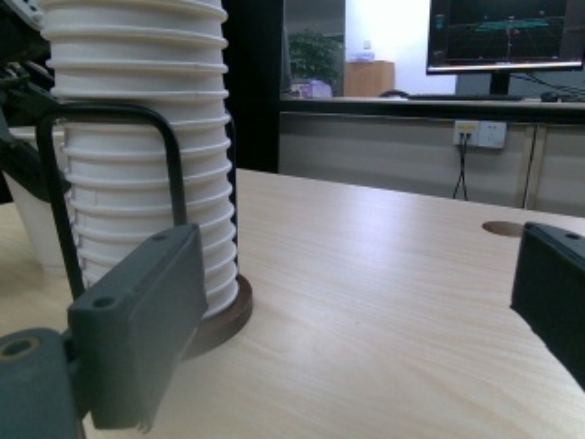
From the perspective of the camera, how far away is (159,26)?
0.181m

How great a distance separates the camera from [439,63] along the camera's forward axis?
1700 millimetres

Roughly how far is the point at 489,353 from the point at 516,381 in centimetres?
2.2

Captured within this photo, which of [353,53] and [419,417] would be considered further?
[353,53]

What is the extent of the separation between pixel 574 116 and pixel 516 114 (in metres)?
0.160

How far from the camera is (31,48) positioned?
0.301 metres

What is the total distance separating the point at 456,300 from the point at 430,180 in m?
1.316

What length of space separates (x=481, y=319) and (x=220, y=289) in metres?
0.161

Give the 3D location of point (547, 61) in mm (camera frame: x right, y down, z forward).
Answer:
(962, -598, 1413)

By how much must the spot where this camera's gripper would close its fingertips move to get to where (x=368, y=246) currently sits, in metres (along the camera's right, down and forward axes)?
(0.052, 0.018, 0.250)

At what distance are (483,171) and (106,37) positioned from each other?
1403mm

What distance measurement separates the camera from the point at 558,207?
1230mm

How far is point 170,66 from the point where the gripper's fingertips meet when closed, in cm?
12.9

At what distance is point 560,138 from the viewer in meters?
1.176

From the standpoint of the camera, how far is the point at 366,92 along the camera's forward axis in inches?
187.96

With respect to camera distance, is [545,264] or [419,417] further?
[419,417]

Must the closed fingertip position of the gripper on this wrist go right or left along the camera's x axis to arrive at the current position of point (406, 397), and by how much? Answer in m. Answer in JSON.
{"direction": "right", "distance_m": 0.035}

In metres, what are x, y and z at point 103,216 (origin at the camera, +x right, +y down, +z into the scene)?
(-0.092, -0.001, 0.201)

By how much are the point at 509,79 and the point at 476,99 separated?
0.397m

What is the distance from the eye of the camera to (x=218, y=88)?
0.693 ft

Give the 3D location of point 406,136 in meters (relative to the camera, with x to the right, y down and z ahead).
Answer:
(0.443, -0.321, 1.502)

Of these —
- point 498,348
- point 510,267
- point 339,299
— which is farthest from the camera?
point 510,267

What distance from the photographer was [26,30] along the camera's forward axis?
0.287 m

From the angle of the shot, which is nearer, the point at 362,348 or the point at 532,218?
the point at 362,348

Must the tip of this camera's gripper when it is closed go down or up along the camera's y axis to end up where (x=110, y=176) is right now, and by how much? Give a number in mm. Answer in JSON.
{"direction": "up", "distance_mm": 27}

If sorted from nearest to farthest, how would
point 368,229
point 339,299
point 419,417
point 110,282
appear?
point 110,282
point 419,417
point 339,299
point 368,229

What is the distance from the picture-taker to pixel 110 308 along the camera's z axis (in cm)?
6.6
